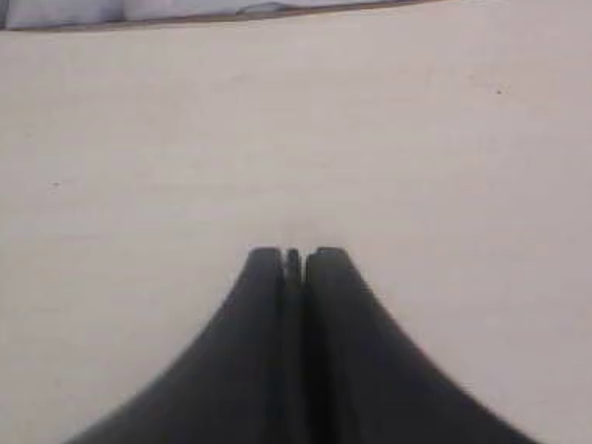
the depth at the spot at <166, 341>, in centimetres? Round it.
The range from the camera to the spot at <166, 341> is 38 centimetres.

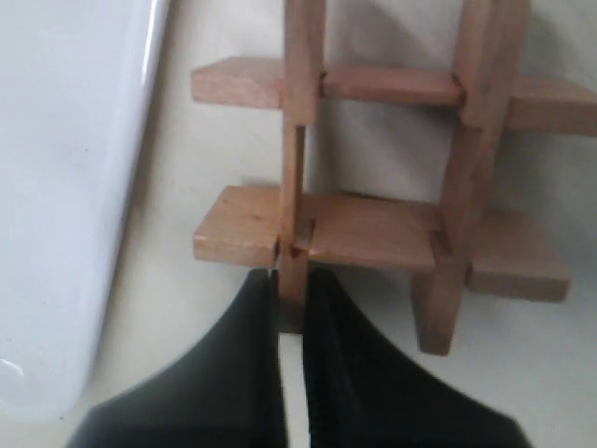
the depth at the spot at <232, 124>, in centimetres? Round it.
The range from the camera to the spot at <232, 124> is 12 centimetres.

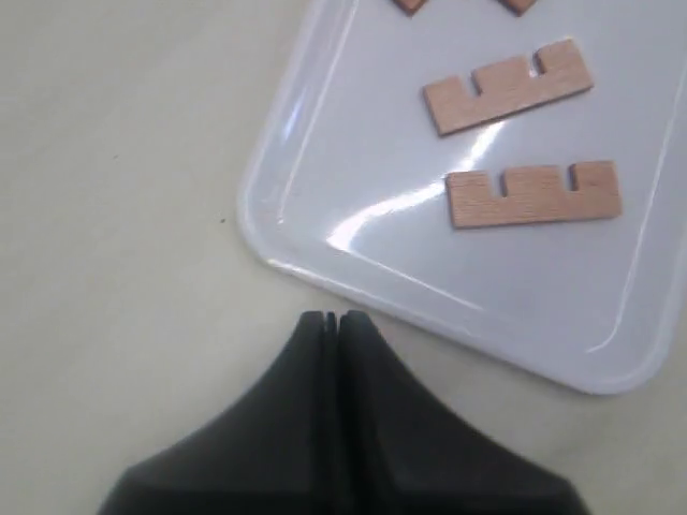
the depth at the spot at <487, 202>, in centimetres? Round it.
The range from the camera to the spot at <487, 202> is 25 centimetres.

